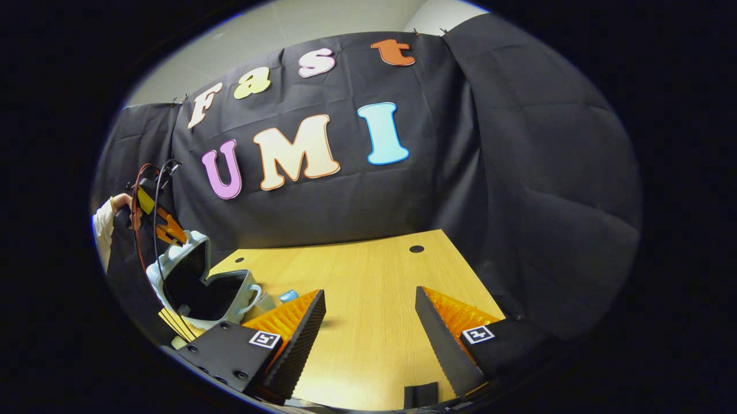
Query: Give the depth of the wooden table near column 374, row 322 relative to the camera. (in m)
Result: roughly 0.362 m
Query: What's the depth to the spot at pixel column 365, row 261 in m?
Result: roughly 0.640 m
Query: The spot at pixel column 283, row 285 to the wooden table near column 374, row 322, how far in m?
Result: roughly 0.359 m
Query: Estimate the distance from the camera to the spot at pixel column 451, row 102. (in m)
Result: roughly 0.626 m
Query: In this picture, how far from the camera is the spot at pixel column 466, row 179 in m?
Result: roughly 0.726 m
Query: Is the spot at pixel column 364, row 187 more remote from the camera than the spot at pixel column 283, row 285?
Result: yes
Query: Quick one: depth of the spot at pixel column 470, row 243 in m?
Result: roughly 0.802 m
